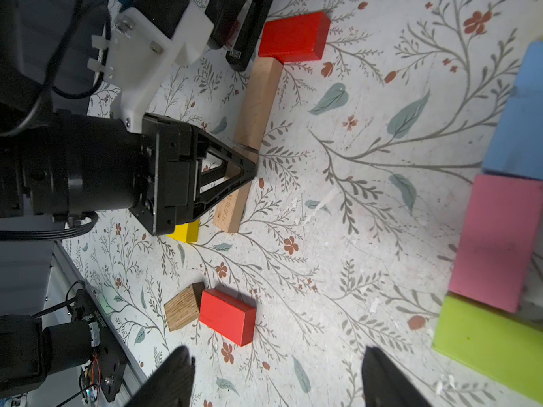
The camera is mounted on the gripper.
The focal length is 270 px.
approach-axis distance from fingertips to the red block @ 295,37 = 19.2cm
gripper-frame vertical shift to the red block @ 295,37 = up: 10.9cm
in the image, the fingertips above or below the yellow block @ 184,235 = below
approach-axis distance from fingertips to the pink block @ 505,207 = 5.7cm
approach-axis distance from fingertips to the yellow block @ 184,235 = 18.4cm
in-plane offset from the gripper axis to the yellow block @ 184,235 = left: 10.5cm, down: 6.4cm
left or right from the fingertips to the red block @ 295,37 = right
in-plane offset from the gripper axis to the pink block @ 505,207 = right: 11.2cm, up: 3.0cm
